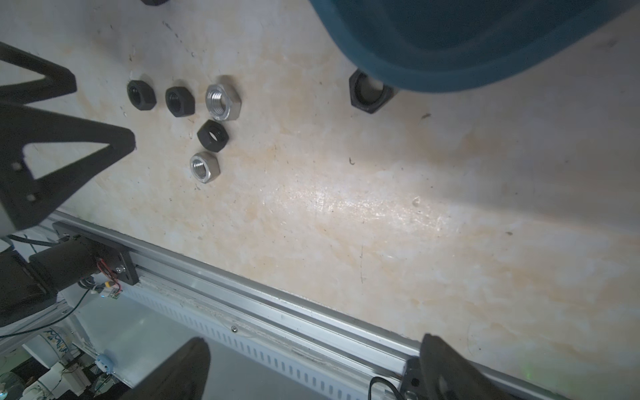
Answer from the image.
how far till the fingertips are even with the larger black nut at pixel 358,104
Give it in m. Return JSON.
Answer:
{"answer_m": 0.081}
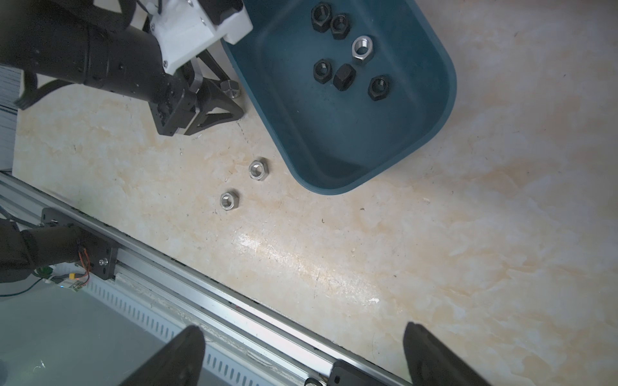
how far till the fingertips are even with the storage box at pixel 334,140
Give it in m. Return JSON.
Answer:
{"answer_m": 0.213}
